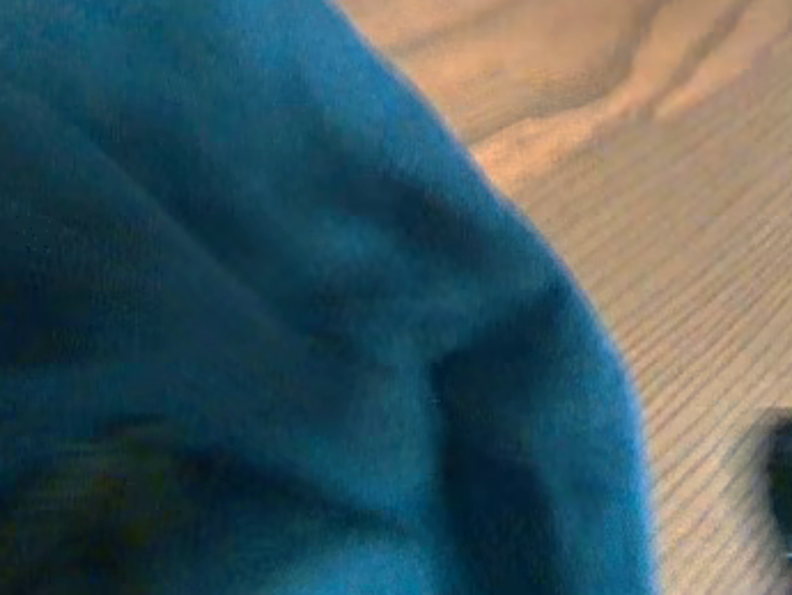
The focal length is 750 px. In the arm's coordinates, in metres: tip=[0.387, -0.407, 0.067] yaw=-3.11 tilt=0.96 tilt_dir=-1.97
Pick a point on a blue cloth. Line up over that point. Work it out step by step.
Blue cloth: pixel (106, 203)
Where the gripper would land: (282, 466)
Gap right in the picture: about -0.042 m
Gap up in the picture: about 0.047 m
Picture right, in the arm's axes = (cos(yaw), sin(yaw)) = (cos(-3.11), sin(-3.11)) = (-1.000, -0.032)
Picture up, in the arm's axes = (-sin(yaw), cos(yaw)) = (0.032, -1.000)
Move = gap right * picture right + gap up * picture up = -0.042 * (-1.000, -0.032) + 0.047 * (0.032, -1.000) = (0.044, -0.046) m
Goal = tip + move = (0.387, -0.407) + (0.044, -0.046) = (0.431, -0.453) m
Length of the move = sqrt(0.044^2 + (-0.046)^2) = 0.064 m
Lined up before the move (within 0.02 m)? 0.064 >= 0.02, so no
